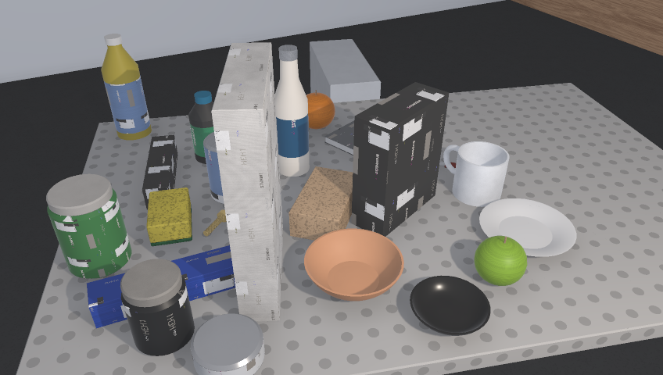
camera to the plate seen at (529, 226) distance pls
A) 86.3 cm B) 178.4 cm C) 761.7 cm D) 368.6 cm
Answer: A
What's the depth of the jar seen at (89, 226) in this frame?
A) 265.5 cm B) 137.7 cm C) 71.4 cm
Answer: C
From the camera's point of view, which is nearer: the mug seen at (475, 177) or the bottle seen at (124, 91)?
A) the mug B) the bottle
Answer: A
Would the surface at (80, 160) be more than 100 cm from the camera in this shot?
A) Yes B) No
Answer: A
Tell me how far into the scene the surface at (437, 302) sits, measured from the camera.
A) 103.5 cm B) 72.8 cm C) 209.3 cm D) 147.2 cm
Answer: B
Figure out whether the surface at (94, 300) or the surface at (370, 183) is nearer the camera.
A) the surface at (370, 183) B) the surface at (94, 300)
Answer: B
